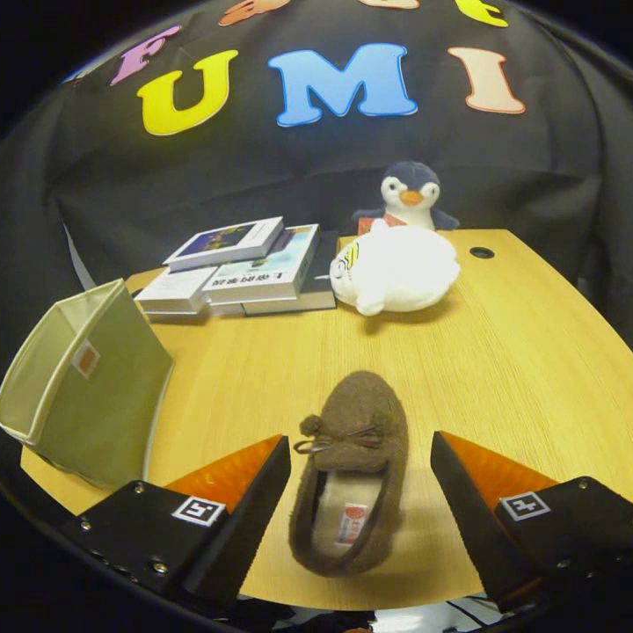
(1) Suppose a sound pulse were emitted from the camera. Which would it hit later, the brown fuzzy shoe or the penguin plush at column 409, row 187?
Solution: the penguin plush
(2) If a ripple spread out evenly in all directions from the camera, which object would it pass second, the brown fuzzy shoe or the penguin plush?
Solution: the penguin plush
